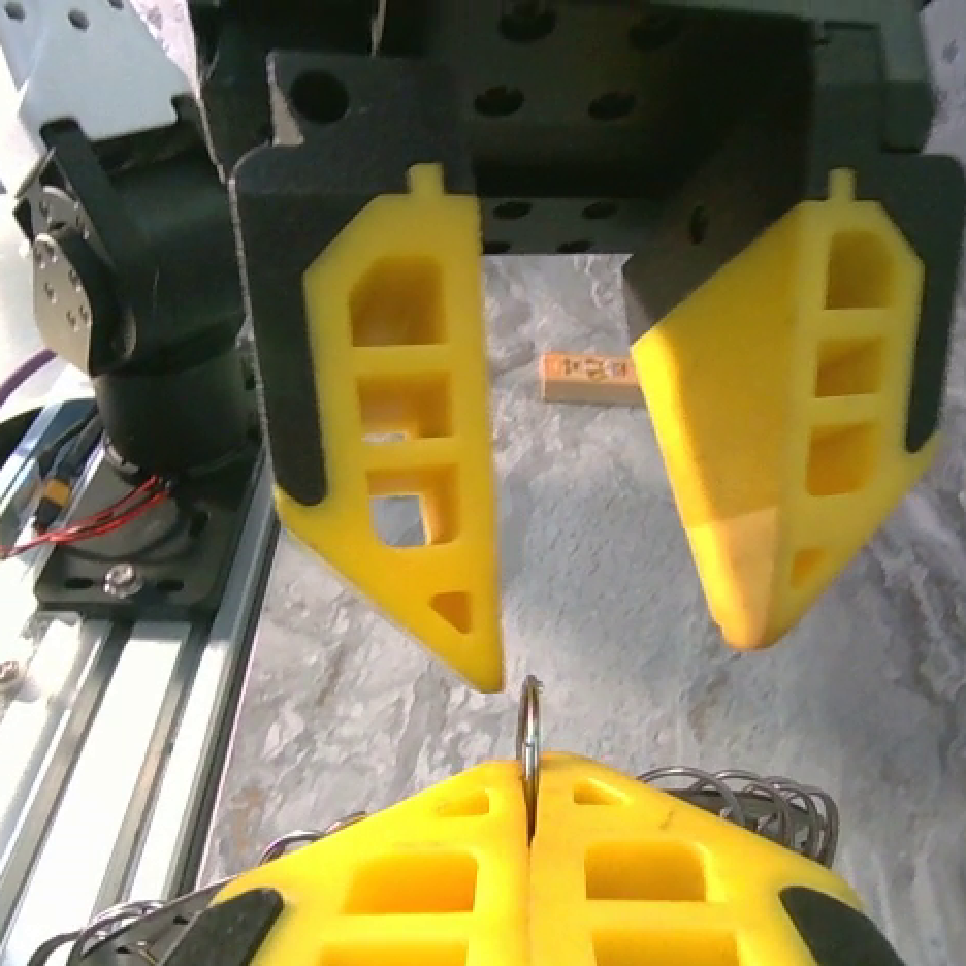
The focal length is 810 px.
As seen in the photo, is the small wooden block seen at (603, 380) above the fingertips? yes
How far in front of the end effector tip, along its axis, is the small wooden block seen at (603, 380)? 35.7 centimeters
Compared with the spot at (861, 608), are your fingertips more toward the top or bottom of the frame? bottom
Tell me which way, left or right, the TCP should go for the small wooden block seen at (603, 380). right
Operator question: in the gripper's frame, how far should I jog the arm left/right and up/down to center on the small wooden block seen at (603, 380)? 4.6 centimeters to the right, then 5.9 centimeters down
